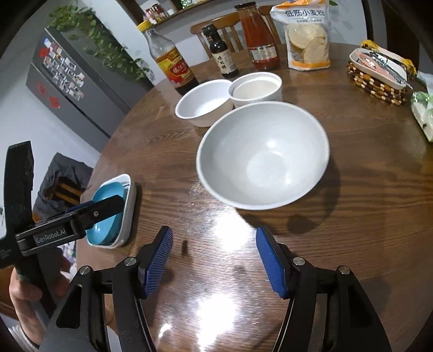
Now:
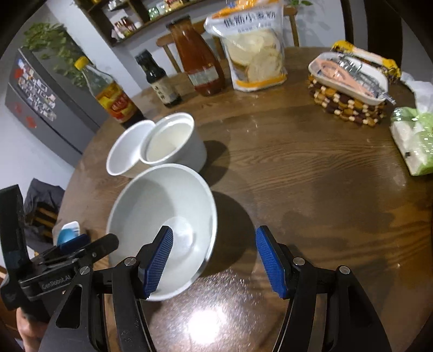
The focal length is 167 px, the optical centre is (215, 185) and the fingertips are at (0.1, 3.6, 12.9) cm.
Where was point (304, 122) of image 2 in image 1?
[349, 96]
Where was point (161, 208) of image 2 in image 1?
[253, 142]
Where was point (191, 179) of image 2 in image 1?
[293, 114]
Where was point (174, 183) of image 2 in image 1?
[272, 118]
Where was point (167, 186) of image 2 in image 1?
[264, 120]
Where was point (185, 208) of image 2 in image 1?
[281, 141]
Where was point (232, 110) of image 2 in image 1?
[289, 83]
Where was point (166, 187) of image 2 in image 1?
[262, 122]
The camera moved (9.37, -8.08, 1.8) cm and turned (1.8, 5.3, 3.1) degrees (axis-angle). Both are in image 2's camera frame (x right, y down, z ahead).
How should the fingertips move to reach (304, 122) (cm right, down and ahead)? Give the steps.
Match in image 1: (349, 96)
Lens distortion: too large to triangulate
Estimated depth ≈ 21.3 cm
Right of the camera ≈ 13.4 cm
Down from the camera ≈ -9.4 cm
From the fingertips = (right, down, depth) − fingertips = (13.4, -9.4, 21.3) − (0.1, 3.6, 12.9) = (13.3, -13.0, 8.4) cm
If I closed now, would that point be between the fingertips? no
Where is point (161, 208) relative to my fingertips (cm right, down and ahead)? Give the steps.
Match in image 1: (253, 142)
Lens distortion: small
Without the rotation = (253, 142) rotated by (-1.8, -5.3, -3.1) degrees = (235, 147)
Parallax in x = 235 − 161 = 74 px
Pixels from centre = 235 − 215 = 20 px
Depth = (focal length × move right − pixels from centre × move ahead) ÷ parallax = (167 × 9.37 − 20 × 1.8) ÷ 74 = (1564.79 − 36) ÷ 74 = 1528.79 ÷ 74 = 20.7 cm
Right of the camera ≈ -7.0 cm
Down from the camera ≈ 3.0 cm
From the fingertips = (right, down, depth) − fingertips = (-7.0, 3.0, 20.7) − (0.1, 3.6, 12.9) = (-7.1, -0.6, 7.8) cm
If I closed now, would that point be between the fingertips? no
